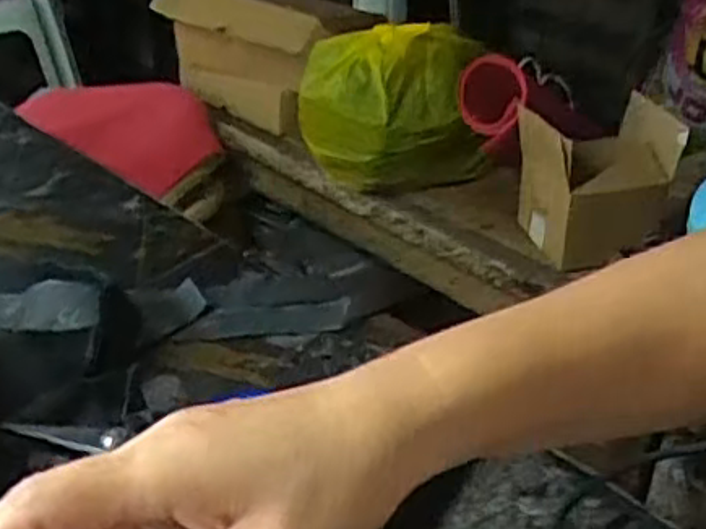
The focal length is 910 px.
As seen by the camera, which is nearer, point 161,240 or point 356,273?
point 161,240

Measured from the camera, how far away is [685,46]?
1.80m

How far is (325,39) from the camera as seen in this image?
122.3 cm

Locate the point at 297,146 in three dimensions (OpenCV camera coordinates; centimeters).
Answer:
(-8.5, -18.1, 140.8)

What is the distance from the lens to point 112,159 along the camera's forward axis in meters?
1.62

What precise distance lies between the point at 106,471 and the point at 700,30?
178.5 cm

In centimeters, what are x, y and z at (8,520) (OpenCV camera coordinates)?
(-9.2, 6.8, 25.2)

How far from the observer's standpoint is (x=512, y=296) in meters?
1.16

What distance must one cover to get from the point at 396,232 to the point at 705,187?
0.53 metres

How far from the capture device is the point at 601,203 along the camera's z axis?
1.02m

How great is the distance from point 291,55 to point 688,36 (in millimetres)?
927

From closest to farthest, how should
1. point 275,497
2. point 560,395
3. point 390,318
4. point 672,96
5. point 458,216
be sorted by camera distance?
point 275,497 < point 560,395 < point 458,216 < point 390,318 < point 672,96

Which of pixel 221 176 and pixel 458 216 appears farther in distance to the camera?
pixel 221 176

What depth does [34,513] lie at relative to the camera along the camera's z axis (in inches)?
9.93

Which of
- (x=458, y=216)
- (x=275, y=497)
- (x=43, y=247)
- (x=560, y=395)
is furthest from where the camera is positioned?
(x=458, y=216)

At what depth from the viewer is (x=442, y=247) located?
1191 mm

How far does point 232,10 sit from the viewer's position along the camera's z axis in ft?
4.47

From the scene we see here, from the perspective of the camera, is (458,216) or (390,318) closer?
(458,216)

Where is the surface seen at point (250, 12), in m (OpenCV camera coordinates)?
(-0.150, -0.372, 1.347)

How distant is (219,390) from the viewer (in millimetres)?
534

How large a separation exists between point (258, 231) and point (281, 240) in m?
0.07

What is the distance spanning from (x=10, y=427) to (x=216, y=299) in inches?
5.83

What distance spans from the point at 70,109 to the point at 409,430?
1.38 metres
